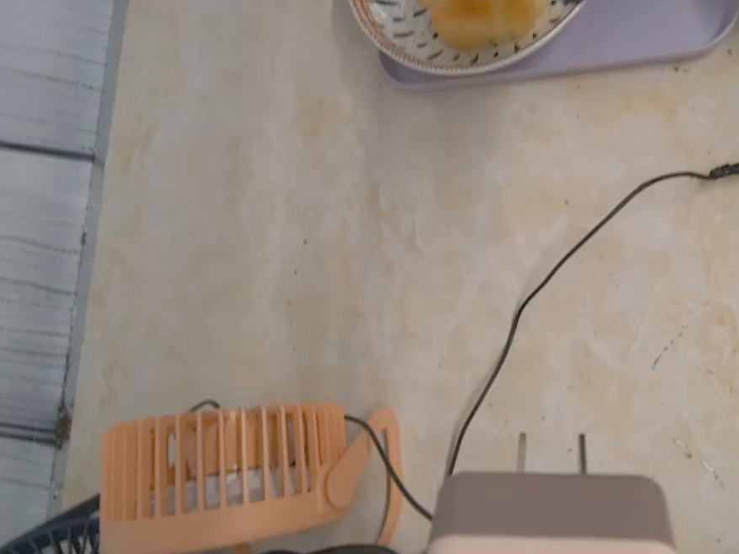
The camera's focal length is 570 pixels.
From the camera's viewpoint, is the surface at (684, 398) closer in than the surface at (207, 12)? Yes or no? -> Yes
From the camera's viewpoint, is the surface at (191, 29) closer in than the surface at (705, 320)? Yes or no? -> No
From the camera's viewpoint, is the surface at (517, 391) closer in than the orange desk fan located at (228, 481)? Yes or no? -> No
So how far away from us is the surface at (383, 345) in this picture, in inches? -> 16.5 in
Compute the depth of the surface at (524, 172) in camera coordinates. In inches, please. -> 15.4 in
